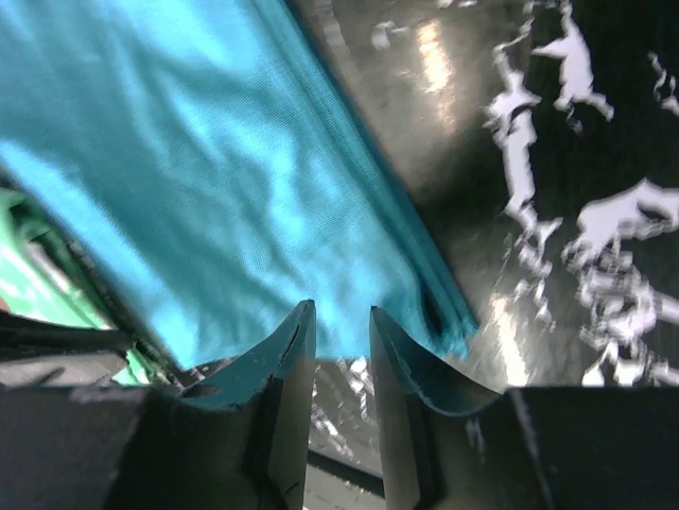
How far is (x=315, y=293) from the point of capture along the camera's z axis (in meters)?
0.195

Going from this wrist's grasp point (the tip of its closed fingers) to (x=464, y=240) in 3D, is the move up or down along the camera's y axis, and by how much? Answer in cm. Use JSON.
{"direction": "up", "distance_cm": 2.6}

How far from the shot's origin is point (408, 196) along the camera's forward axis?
137 millimetres

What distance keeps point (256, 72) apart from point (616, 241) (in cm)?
11.9

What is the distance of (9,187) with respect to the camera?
35.8cm

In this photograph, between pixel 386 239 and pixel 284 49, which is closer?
pixel 284 49

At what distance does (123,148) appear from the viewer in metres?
0.212

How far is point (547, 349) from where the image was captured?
0.145m

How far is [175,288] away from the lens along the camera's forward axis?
27.3cm

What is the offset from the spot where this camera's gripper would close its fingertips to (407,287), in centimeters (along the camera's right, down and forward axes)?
(2.6, -0.9, 0.9)

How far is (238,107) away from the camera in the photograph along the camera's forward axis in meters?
0.151

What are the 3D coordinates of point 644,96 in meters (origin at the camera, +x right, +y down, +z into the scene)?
(0.064, -0.035, 0.088)

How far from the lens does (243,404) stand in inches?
2.42

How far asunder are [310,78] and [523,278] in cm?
9.2

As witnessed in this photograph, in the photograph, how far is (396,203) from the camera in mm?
138

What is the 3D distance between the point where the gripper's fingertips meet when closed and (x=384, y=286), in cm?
2.6

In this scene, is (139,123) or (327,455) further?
(327,455)

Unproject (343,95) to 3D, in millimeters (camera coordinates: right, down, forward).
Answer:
(0, -50, 127)

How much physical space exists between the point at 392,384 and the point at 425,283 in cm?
7.5

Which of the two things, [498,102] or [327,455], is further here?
[327,455]

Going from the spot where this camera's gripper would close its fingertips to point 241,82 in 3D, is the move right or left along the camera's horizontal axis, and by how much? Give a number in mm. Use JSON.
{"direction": "left", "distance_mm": 33}

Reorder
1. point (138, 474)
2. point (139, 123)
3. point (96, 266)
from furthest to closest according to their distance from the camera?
1. point (96, 266)
2. point (139, 123)
3. point (138, 474)

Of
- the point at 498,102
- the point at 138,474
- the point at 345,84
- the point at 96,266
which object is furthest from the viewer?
the point at 96,266

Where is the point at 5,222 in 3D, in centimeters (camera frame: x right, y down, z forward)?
(-27.4, -3.0, 33.3)

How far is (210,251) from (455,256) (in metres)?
0.139

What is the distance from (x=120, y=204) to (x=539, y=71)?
23.6cm

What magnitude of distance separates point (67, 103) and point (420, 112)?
19.5 centimetres
